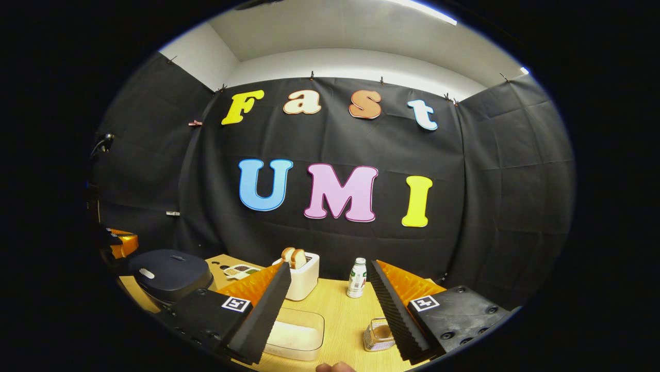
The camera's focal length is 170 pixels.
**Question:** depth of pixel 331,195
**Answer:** 0.833 meters

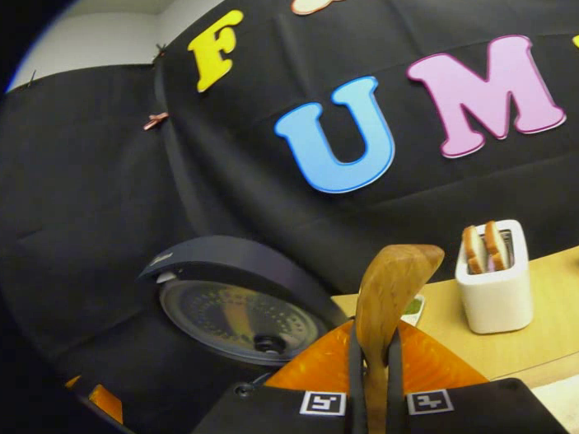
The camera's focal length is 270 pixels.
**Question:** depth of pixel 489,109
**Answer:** 0.453 meters

